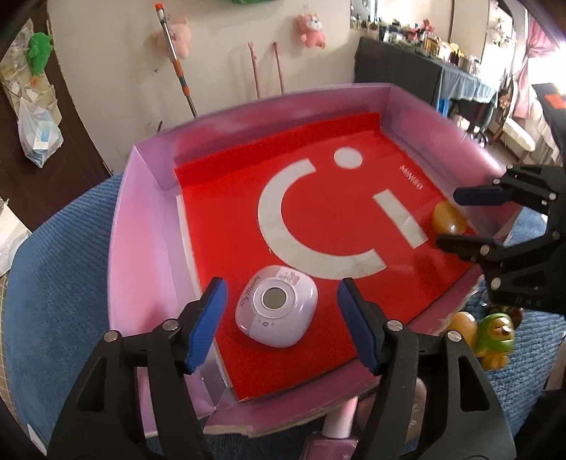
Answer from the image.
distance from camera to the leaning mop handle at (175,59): 714 millimeters
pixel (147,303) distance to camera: 108 millimeters
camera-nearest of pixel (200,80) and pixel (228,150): pixel (228,150)
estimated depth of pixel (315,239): 172 millimeters
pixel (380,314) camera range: 78 millimeters
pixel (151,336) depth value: 62 millimeters
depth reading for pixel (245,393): 105 millimeters
